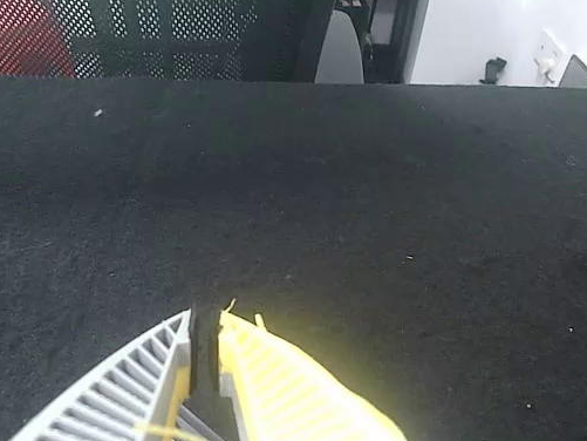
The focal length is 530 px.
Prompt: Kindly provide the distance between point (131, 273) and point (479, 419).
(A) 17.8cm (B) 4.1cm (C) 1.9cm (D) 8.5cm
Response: A

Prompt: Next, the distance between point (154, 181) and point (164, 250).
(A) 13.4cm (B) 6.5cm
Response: B

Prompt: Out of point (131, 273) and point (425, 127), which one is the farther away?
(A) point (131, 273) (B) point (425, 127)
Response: B

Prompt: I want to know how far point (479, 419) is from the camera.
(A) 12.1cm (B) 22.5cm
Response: B

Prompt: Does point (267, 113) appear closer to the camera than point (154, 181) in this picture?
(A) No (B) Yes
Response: A

